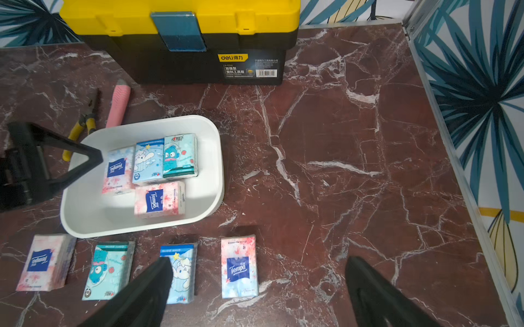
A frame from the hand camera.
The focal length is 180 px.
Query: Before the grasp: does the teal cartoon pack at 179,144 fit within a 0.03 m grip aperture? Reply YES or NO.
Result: NO
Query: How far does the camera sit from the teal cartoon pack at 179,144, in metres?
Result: 0.332 m
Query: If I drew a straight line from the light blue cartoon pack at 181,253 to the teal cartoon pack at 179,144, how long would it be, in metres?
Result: 0.170 m
